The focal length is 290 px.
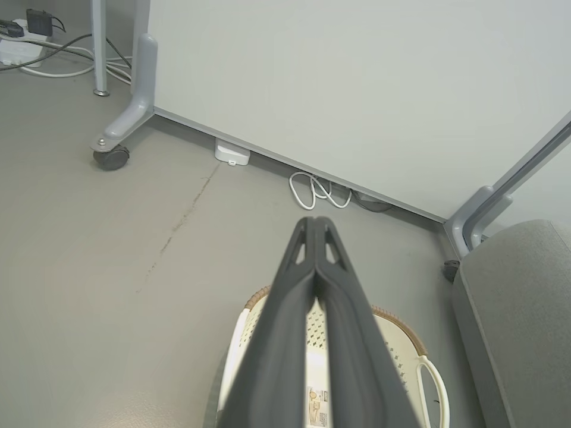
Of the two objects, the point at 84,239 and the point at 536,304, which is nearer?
the point at 536,304

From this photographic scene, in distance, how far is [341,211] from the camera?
0.85 meters

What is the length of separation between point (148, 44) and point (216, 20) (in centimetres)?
16.5

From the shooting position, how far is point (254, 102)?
711 mm

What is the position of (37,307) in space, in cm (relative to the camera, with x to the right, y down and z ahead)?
(-36.3, 13.7, 45.9)

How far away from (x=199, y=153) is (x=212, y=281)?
38.9 cm

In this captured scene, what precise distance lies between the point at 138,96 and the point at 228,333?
22.94 inches

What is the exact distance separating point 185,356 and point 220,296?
0.11 m

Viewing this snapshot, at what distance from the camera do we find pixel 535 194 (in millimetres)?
759

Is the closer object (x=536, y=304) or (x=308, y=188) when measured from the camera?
(x=536, y=304)

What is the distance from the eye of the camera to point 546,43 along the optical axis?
51.1cm

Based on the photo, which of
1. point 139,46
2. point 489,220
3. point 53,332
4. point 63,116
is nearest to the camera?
point 53,332

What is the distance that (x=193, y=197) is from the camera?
70.0cm

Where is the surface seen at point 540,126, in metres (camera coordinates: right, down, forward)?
(0.634, -0.217, 0.628)

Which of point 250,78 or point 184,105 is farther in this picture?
point 184,105

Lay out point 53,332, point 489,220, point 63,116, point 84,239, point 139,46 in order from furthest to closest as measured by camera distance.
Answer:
point 489,220 > point 63,116 > point 139,46 > point 84,239 > point 53,332

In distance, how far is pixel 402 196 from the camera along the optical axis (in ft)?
2.74

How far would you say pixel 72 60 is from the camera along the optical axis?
0.91 meters

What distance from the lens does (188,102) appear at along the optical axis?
2.418ft

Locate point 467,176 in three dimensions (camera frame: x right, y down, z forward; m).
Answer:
(0.515, -0.105, 0.757)

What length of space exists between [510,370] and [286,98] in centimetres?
71.1

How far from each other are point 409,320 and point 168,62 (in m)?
0.81

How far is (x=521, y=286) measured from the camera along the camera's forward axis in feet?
1.59
